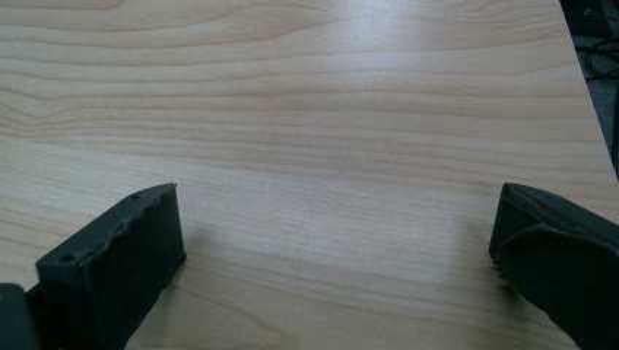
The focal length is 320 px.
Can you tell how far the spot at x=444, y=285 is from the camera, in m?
approximately 0.093m
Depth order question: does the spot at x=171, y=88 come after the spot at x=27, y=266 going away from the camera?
yep
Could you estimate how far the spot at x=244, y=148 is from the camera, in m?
approximately 0.113m
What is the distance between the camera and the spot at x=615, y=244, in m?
approximately 0.056m
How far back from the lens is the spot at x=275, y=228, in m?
approximately 0.100m
